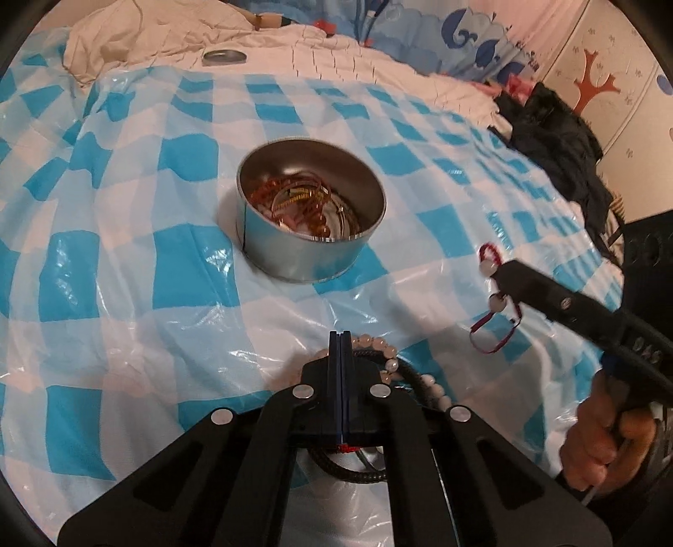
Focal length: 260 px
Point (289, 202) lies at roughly 18 cm from the camera.
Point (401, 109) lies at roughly 41 cm from the camera.
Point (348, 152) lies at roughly 18 cm from the camera.
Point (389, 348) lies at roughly 14 cm from the camera.
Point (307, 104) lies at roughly 31 cm from the camera.
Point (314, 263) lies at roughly 15 cm from the camera.
